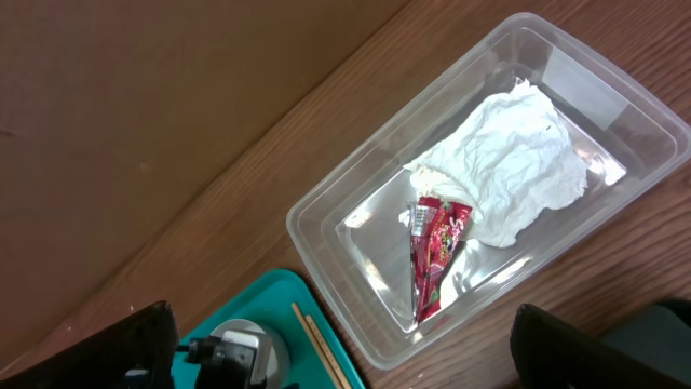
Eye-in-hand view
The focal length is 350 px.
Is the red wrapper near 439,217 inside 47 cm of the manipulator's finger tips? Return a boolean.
true
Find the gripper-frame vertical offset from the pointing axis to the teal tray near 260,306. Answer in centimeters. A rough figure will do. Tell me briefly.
You'd move 28 cm down.
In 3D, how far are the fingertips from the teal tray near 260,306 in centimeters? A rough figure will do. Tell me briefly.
It's 43 cm.
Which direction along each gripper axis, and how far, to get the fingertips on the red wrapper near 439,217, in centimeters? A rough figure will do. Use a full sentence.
Move the gripper 10 cm right, 10 cm down and 25 cm forward.
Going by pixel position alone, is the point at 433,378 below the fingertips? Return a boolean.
True.
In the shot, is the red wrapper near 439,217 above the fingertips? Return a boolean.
True.
